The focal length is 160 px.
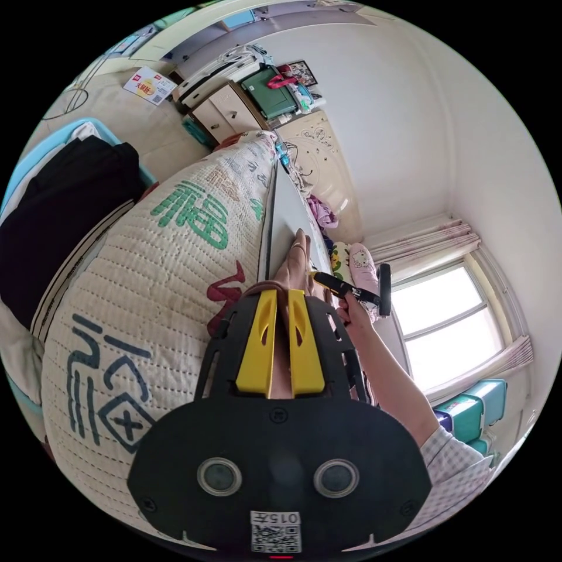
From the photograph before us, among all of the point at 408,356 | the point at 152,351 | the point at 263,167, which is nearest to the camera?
the point at 152,351

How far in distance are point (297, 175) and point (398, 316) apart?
7.217ft

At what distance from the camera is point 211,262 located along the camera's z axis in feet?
0.55

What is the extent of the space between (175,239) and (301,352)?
150 millimetres

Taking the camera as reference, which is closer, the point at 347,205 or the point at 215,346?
the point at 215,346

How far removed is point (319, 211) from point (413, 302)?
186.2 centimetres

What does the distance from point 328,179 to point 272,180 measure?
159.7cm

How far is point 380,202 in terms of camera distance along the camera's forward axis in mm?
2025

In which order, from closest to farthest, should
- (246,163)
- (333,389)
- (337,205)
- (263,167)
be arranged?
(333,389), (246,163), (263,167), (337,205)

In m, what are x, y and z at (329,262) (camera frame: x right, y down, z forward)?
(0.474, -0.246, 1.633)

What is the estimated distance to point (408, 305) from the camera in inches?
77.72

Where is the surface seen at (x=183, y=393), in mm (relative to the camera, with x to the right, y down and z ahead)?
(-71, 77, 90)

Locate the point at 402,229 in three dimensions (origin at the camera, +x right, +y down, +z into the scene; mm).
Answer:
(2019, -959, 2248)

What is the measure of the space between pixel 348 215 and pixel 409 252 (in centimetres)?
107.3

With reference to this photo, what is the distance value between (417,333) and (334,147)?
254.3 cm

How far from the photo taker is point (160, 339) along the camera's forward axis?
0.311 feet

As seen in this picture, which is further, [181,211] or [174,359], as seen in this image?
[181,211]

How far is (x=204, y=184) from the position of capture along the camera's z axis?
0.697 ft

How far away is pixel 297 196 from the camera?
110.3 cm

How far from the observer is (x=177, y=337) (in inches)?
4.19

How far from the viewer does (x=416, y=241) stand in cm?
198.4

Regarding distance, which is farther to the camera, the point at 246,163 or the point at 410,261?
the point at 410,261

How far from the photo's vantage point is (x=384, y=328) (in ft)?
5.94
